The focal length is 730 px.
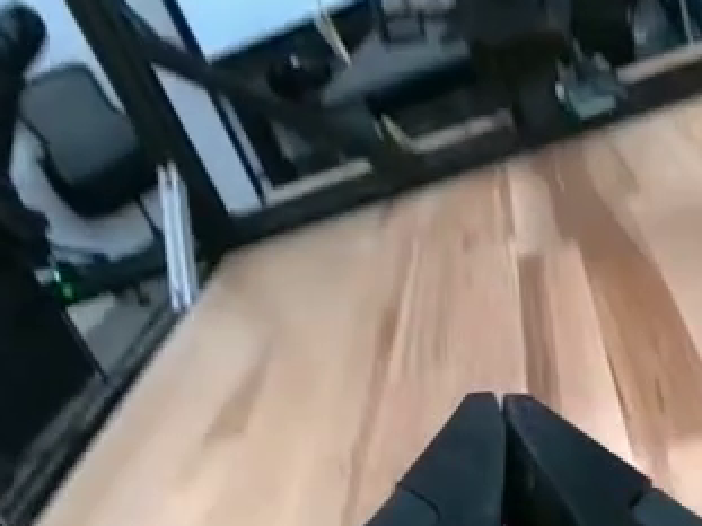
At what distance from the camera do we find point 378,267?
0.620 metres

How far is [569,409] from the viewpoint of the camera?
352 millimetres

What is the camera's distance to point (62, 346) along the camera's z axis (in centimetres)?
278.3

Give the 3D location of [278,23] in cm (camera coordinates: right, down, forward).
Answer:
(-29.3, -101.0, 321.3)

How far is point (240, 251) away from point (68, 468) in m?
0.341

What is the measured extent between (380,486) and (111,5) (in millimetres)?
542

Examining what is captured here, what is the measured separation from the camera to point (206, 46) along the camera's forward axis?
329.1cm

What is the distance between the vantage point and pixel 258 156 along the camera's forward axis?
3.741 meters

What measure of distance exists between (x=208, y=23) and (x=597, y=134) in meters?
2.829

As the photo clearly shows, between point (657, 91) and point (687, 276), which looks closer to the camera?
point (687, 276)

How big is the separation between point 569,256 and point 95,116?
3317 millimetres

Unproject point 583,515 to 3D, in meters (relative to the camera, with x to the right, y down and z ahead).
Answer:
(0.022, 0.023, 0.065)

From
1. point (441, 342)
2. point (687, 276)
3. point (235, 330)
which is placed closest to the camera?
point (687, 276)

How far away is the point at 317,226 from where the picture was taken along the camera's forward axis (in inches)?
30.97

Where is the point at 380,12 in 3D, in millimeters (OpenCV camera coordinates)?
(21, -165, 492)

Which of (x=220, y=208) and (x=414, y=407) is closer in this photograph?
(x=414, y=407)

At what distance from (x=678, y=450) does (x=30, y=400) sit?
2.680 metres

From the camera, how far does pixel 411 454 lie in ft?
1.233

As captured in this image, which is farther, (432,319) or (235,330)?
(235,330)

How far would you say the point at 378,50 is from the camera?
120.2 centimetres

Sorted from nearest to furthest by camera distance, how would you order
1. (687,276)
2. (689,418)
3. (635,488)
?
(635,488), (689,418), (687,276)

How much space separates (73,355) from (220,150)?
4.273 ft

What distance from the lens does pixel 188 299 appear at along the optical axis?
29.07 inches
